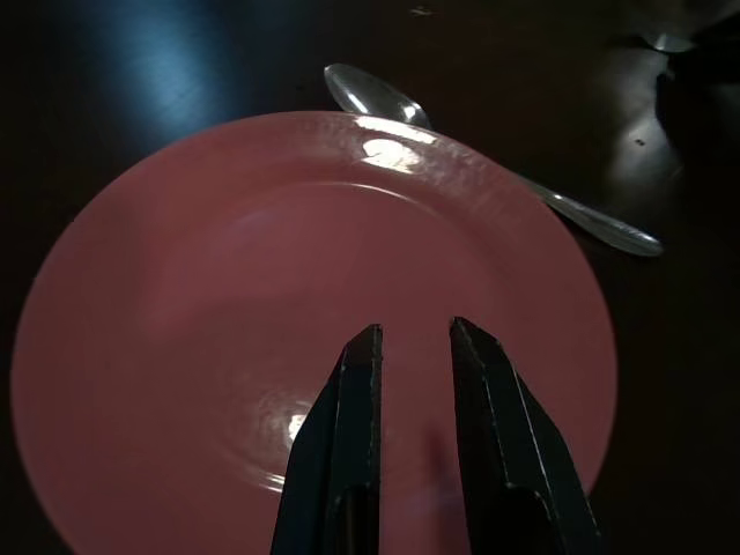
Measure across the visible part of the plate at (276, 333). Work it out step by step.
Real size: about 20.9 cm
Edge pixels: (17, 333), (613, 333)
Apparent size = 613 - 17 = 596 px
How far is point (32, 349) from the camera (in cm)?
15.1
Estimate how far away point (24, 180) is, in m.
0.21
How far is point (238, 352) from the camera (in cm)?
17.1
